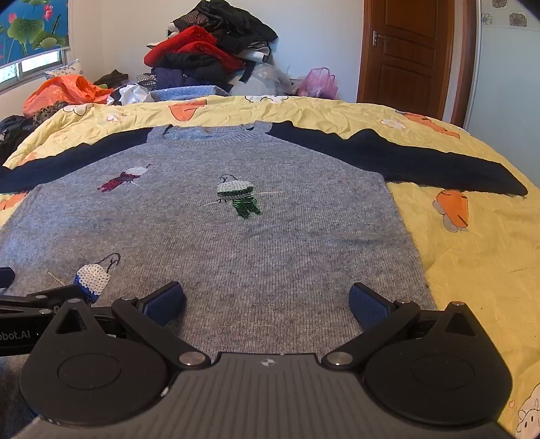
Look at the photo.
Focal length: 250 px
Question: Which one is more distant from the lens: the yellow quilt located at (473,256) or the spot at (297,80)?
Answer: the spot at (297,80)

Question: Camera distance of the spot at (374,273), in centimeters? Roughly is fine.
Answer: around 16 centimeters

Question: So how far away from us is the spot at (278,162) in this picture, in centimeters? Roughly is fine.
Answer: around 28 centimeters

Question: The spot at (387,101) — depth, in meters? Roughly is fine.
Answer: around 1.93 meters

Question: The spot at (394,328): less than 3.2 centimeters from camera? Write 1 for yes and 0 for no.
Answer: 0

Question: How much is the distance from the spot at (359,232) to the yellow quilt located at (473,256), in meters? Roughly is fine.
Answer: around 0.11 meters

